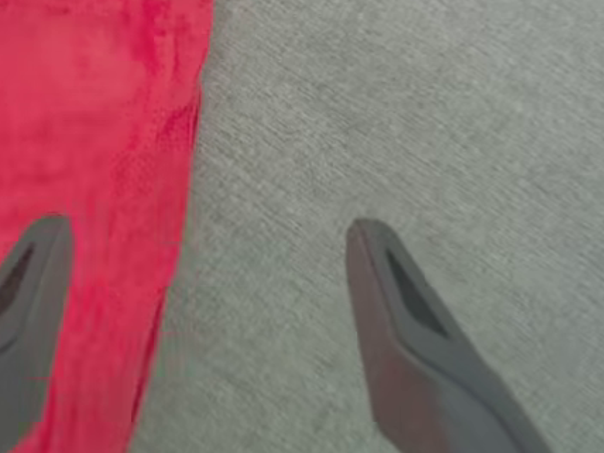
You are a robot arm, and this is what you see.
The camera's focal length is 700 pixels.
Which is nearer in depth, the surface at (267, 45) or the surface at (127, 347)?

surface at (127, 347)

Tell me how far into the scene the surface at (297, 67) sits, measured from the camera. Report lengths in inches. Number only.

8.0

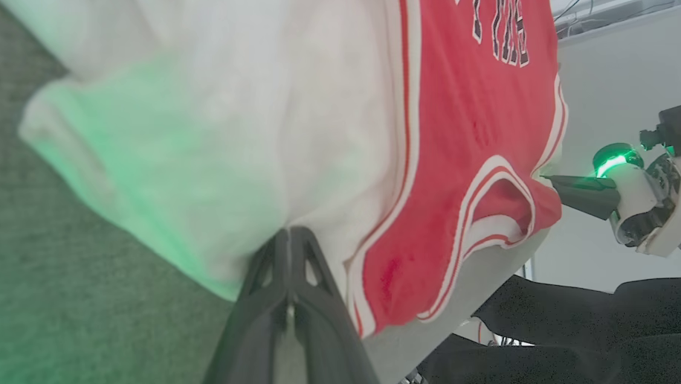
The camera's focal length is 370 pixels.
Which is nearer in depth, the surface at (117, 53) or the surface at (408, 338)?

surface at (117, 53)

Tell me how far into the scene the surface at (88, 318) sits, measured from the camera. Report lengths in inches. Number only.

2.9

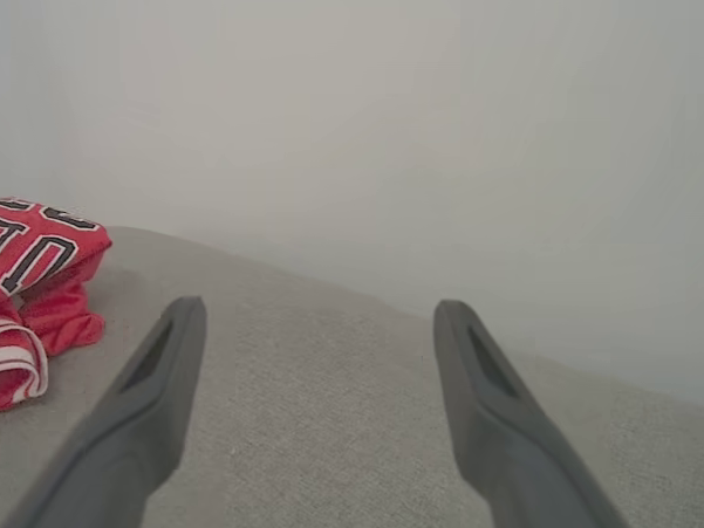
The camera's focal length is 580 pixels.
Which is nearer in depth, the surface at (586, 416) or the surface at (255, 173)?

surface at (586, 416)

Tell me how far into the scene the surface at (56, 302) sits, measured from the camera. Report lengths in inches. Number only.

14.8

